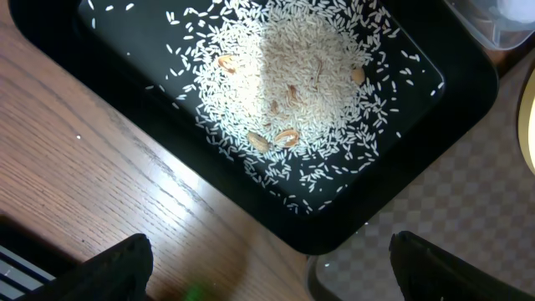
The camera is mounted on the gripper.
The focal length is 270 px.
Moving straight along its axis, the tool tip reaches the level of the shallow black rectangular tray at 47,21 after 12.8 cm.
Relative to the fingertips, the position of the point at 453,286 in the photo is lower.
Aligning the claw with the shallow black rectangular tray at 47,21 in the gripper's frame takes 14.8 cm left and 7.1 cm up.
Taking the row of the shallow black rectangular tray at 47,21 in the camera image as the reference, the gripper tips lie below it.
